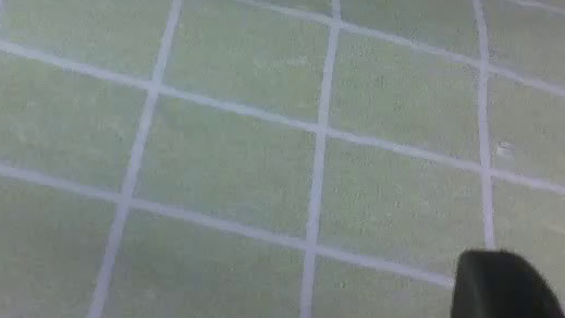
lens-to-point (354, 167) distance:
27.0 centimeters
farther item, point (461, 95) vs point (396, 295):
point (461, 95)
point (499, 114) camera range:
29.8 centimeters
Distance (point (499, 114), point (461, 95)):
1.2 centimeters
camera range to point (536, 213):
27.9 centimeters
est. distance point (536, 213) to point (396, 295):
5.4 centimeters
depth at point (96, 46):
27.1 centimeters
